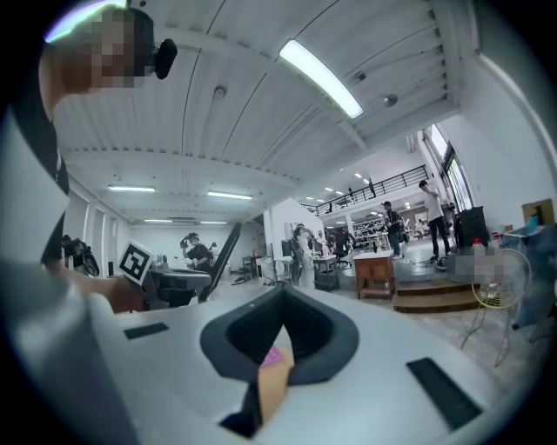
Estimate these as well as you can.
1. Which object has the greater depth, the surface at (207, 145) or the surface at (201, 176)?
the surface at (201, 176)
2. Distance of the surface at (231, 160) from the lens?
approx. 2.48 m
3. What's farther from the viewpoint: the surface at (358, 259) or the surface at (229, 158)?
the surface at (229, 158)
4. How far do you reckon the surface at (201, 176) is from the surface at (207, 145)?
approx. 1.11 m
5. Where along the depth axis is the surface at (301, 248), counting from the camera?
approx. 2.80 m
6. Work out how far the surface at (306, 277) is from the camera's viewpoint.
approx. 2.69 m
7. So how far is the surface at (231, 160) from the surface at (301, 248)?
approx. 2.39 m
